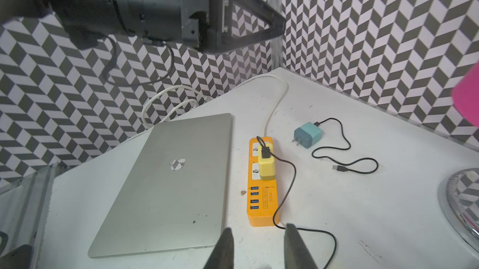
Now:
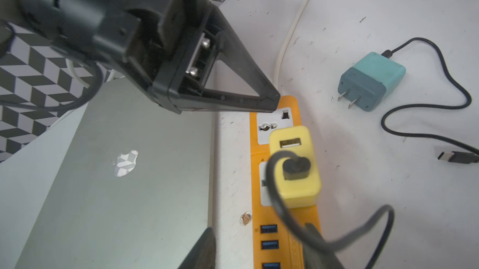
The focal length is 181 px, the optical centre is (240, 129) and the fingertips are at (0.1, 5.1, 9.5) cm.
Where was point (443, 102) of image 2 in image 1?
[339, 147]
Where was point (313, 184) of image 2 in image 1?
[271, 159]
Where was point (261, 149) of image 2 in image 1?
[253, 157]
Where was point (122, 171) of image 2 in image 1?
[176, 168]
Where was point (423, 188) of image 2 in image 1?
[325, 180]
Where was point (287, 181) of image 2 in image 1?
[262, 158]
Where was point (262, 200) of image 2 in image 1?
[252, 178]
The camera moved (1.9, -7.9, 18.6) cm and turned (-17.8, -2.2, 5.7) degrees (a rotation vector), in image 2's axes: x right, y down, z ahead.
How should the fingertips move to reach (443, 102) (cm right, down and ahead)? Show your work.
Match in image 1: (339, 147)
Lens distortion: small
With the camera's turn undone = (339, 147) rotated by (17.8, 2.2, -5.7) degrees = (350, 79)
Disparity in x = 350 - 443 = -93 px
Pixels from centre = 350 - 240 = 110 px
Depth = (focal length * move right - pixels from centre * move ahead) / disparity = (181 * 1.9 - 110 * 18.6) / (-93) = (343.9 - 2046) / (-93) = -1702.1 / (-93) = 18.3 cm
Right of the camera = (x - centre x) * depth / focal length = (443 - 240) * 18.3 / 181 = 20.5 cm
Down from the camera = (y - centre y) * depth / focal length = (102 - 129) * 18.3 / 181 = -2.7 cm
From the fingertips = (right, down, depth) - fingertips = (20.5, -2.7, 18.3) - (0.1, 5.1, 9.5) = (20.4, -7.8, 8.8) cm
Between the fingers? no
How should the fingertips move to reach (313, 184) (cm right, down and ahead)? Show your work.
Match in image 1: (271, 159)
Lens distortion: small
With the camera's turn undone = (271, 159) rotated by (17.8, 2.2, -5.7) degrees = (278, 99)
Disparity in y = 99 - 184 = -85 px
Pixels from centre = 99 - 129 = -30 px
Depth = (focal length * move down - pixels from centre * move ahead) / disparity = (181 * (-7.9) - (-30) * 18.6) / (-85) = (-1429.9 - (-558)) / (-85) = -871.9 / (-85) = 10.3 cm
Right of the camera ≈ 4.1 cm
Down from the camera ≈ 2.9 cm
From the fingertips = (right, down, depth) - fingertips = (4.1, 2.9, 10.3) - (0.1, 5.1, 9.5) = (4.0, -2.2, 0.8) cm
Between the fingers? no
